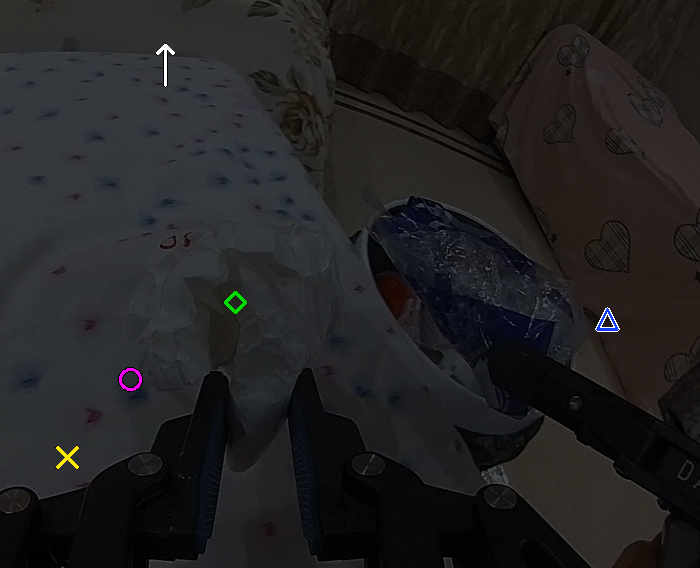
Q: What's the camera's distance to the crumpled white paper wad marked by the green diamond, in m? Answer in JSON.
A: {"result_m": 0.101}
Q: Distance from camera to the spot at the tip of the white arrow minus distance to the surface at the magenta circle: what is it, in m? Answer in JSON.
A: {"result_m": 0.546}
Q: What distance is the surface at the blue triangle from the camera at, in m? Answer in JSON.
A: {"result_m": 1.345}
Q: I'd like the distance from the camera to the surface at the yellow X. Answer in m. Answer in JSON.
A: {"result_m": 0.113}
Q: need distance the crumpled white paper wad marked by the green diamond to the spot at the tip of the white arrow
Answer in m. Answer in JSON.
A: {"result_m": 0.809}
